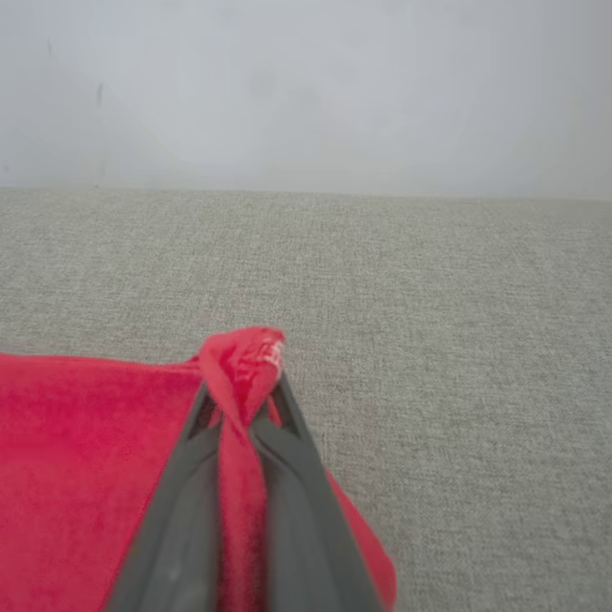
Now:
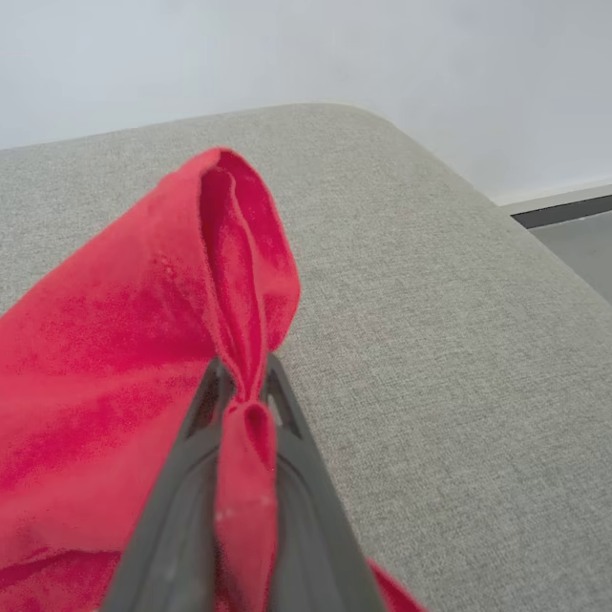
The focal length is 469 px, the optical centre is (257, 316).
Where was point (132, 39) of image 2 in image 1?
[443, 81]
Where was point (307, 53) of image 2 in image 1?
out of view
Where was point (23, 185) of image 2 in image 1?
[342, 302]
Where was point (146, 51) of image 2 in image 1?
[453, 97]
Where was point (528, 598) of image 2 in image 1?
out of view
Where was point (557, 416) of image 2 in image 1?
out of view
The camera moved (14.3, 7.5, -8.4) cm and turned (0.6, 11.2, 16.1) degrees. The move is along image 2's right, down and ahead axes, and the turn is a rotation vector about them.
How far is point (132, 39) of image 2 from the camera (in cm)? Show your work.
In image 1: (443, 81)
Lens distortion: small
Corrected for the turn = (443, 81) rotated by (-0.6, -11.2, -16.1) degrees = (277, 69)
Disparity in x = 277 − 132 = 145 px
Pixels from centre = 277 − 257 = 20 px
Depth = (focal length × move right − pixels from centre × move ahead) ÷ disparity = (469 × 14.3 − 20 × (-8.4)) ÷ 145 = (6706.7 − (-168)) ÷ 145 = 6874.7 ÷ 145 = 47.4 cm
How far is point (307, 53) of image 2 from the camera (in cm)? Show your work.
In image 1: out of view, so can't triangulate
Depth ≈ 51.6 cm
